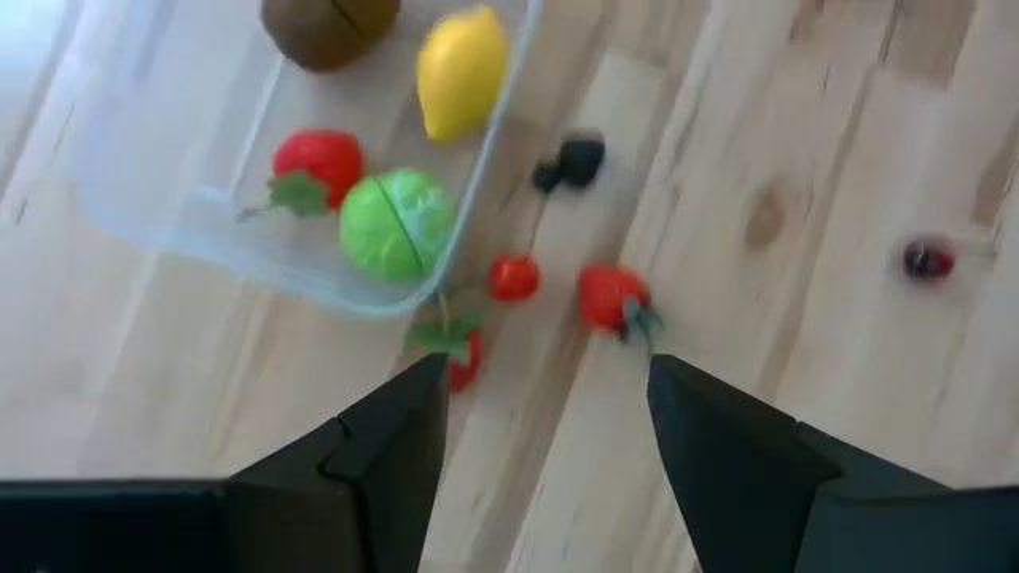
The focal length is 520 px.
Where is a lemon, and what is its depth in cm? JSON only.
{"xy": [462, 72], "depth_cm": 22.5}
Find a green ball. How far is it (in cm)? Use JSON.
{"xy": [395, 223], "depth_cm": 21.8}
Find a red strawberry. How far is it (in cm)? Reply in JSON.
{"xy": [316, 159], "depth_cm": 22.5}
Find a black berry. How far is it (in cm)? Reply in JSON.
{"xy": [569, 159], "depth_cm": 24.8}
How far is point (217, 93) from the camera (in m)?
0.267
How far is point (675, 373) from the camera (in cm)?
9.5
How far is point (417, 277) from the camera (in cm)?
23.1
